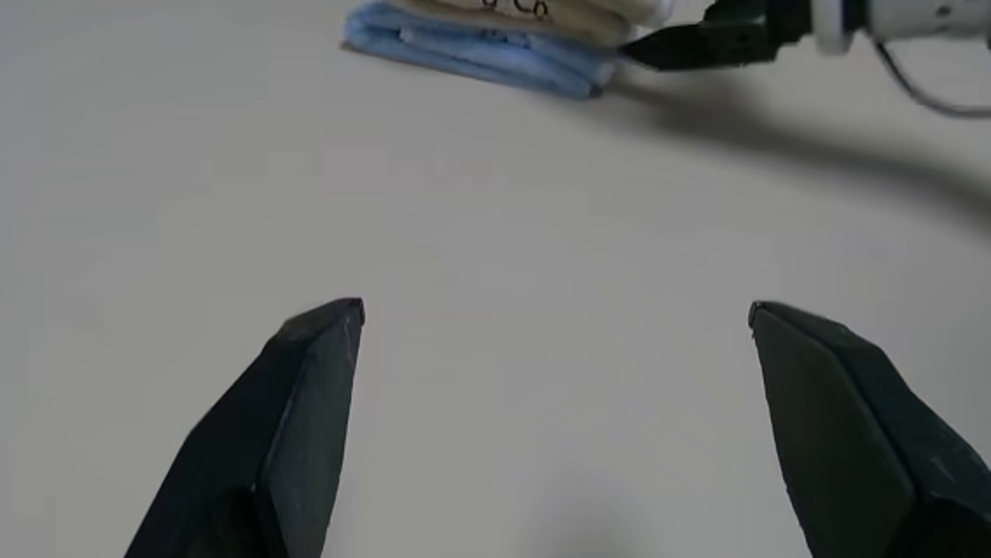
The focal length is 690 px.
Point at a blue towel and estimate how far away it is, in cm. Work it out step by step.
Position in the image: (539, 62)
Opposite edges: (347, 22), (609, 77)
Size in pixels = sqrt((609 - 347)**2 + (77 - 22)**2) = 268 px
Real size ~ 19.9 cm
Distance from the camera = focal length * real size / size in pixels = 690 * 19.9 / 268 = 51.2 cm
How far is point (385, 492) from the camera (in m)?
0.214
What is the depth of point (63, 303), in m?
0.279
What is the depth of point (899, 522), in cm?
7.4
